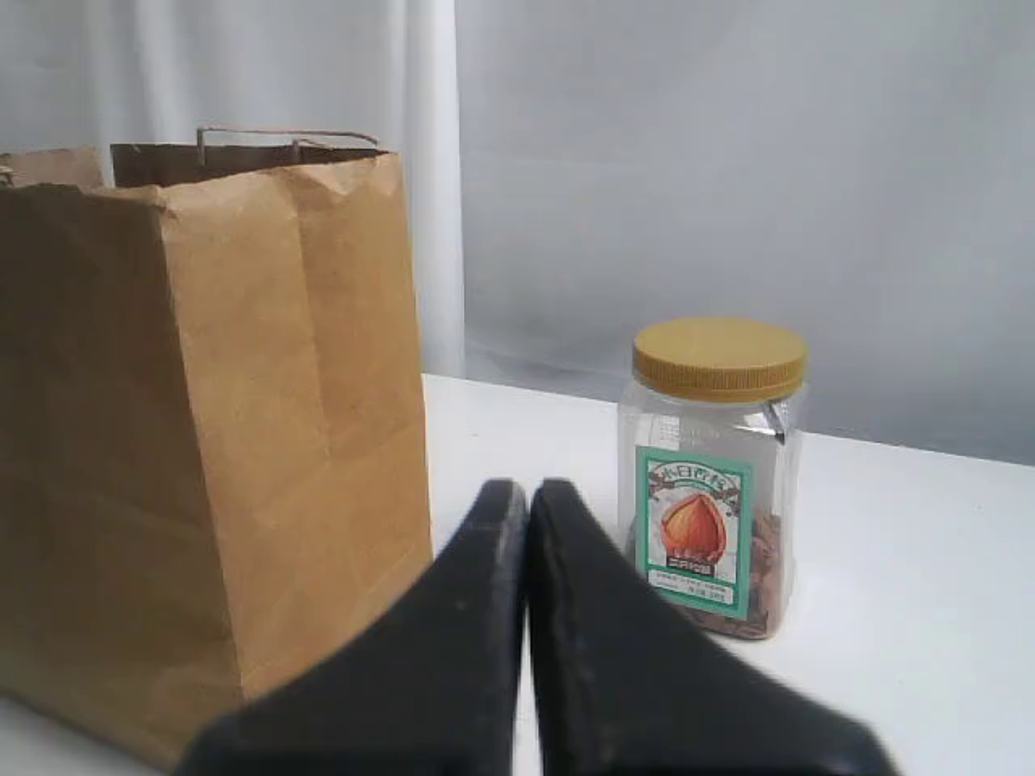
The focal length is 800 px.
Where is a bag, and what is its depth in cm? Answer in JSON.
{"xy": [196, 421], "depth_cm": 29.2}
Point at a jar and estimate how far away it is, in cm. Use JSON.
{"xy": [712, 472], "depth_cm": 42.2}
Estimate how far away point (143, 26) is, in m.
0.913
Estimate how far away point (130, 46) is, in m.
0.937
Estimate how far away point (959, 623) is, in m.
0.462
